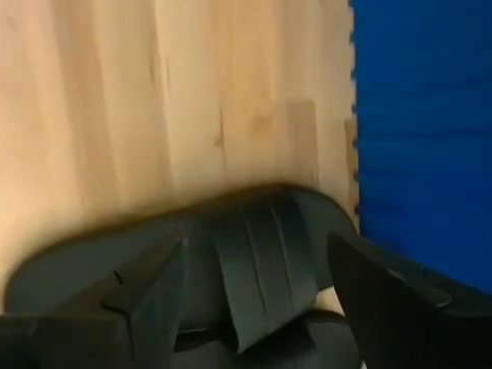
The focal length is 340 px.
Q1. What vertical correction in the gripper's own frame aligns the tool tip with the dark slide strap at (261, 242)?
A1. The gripper should go 64 mm down.

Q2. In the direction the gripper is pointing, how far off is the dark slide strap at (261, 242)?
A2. I'd say 111 mm.

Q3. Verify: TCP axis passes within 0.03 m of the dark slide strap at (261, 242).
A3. no

